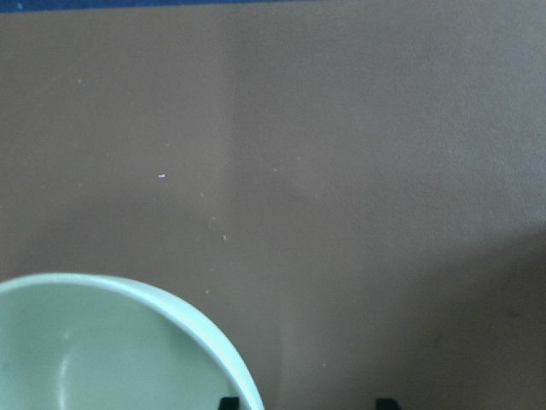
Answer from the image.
lens-to-spot at (282,272) distance:
172 mm.
camera range to the spot at (2,17):
188 mm.
camera depth of the spot at (522,94):
161 mm.
lens-to-spot at (246,319) distance:
174 mm.
Euclidean distance the spot at (38,163) to the spot at (522,94):
215 mm.
